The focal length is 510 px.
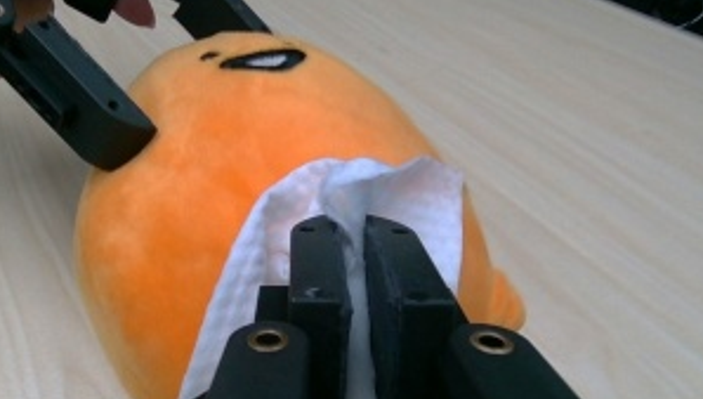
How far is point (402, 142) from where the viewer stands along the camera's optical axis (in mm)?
135

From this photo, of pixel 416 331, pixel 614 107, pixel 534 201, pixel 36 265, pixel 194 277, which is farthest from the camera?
pixel 614 107

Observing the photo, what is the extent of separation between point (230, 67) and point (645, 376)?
19.3 cm

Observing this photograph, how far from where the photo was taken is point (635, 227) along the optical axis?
0.275 meters

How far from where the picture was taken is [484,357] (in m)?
0.066

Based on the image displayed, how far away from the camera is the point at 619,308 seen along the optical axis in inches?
9.19

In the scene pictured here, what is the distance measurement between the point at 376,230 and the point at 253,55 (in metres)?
0.081

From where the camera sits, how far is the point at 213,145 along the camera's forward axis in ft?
0.379

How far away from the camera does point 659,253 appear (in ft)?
0.861

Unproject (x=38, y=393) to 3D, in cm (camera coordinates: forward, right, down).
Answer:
(16.8, -11.1, 6.9)

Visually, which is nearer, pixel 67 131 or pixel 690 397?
pixel 67 131

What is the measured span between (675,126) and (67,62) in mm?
365

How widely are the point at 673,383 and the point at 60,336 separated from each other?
23.8 centimetres

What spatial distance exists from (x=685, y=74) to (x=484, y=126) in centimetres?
19.4

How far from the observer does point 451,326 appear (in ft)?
0.243

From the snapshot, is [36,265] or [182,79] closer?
[182,79]

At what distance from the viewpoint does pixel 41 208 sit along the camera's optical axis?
0.762ft

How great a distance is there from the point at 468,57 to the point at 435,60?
0.091 ft

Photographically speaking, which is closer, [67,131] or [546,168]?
[67,131]

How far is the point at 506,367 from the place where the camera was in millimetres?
64

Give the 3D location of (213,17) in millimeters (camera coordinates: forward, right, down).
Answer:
(189, -52, -68)

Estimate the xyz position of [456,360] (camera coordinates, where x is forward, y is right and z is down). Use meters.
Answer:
(0.066, 0.013, 0.020)

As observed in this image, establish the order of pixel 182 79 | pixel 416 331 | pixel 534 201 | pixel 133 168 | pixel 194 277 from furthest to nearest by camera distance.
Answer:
pixel 534 201 > pixel 182 79 > pixel 133 168 > pixel 194 277 > pixel 416 331
